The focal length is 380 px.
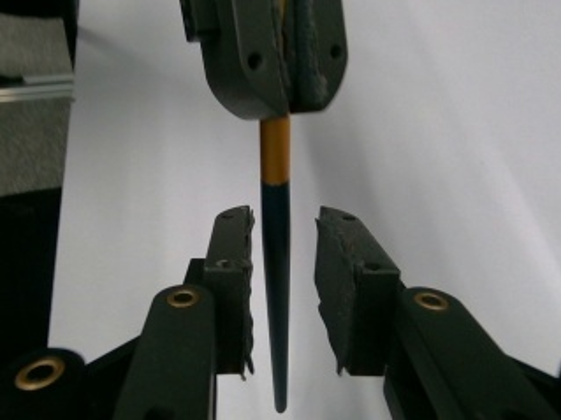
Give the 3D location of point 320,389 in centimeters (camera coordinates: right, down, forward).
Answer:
(1.9, 8.4, 18.2)

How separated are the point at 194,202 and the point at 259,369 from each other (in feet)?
0.33

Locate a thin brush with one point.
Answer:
(276, 262)

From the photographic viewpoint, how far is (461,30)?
12.49 inches

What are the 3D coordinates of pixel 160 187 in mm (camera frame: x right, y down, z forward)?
(-73, -14, 227)

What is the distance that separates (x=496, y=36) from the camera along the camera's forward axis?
317mm

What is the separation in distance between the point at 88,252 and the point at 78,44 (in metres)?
0.18

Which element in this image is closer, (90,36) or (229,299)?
(229,299)

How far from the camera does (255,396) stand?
177 millimetres

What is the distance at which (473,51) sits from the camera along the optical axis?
0.31 meters

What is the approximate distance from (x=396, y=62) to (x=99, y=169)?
22.7 cm

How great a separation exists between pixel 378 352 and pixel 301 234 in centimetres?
14.6

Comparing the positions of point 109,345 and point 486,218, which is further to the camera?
point 486,218

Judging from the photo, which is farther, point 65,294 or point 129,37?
point 129,37

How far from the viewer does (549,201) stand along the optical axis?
24.4 centimetres

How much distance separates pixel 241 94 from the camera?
0.06 metres

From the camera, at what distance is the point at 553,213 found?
0.788 feet

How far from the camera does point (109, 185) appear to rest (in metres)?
0.22
